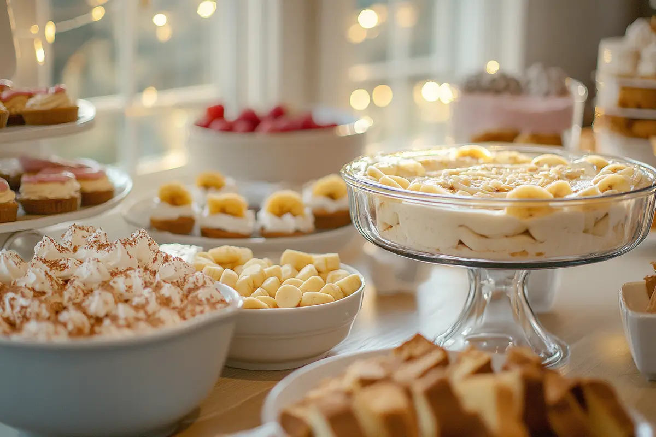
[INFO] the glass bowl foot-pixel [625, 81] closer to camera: the glass bowl foot
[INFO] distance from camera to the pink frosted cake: 4.6 feet
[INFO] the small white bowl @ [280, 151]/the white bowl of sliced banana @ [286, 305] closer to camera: the white bowl of sliced banana
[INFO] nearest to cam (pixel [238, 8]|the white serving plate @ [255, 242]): the white serving plate @ [255, 242]
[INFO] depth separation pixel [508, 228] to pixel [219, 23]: 2.0 feet
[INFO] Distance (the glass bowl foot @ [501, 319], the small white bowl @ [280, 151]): 1.2 feet
